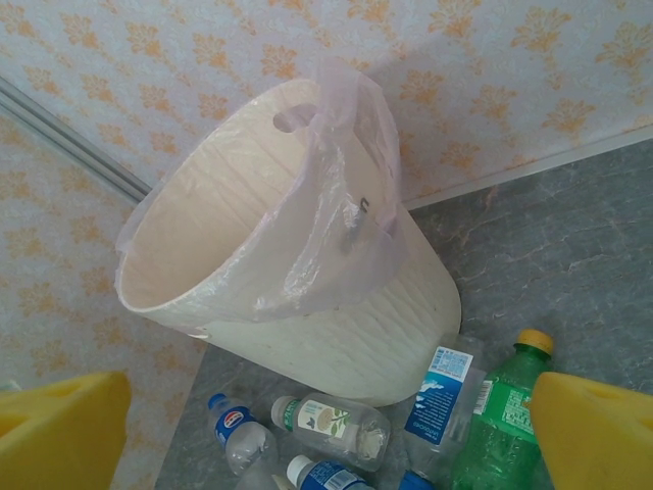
The sideways direction that takes the gripper toward the yellow cap at (532, 337) is right.
With the camera unmoved, the horizontal direction the green bottle must move in to be centred is left.
In this shot, the vertical image direction of the green bottle with respect to the yellow cap at (532, 337) is down.
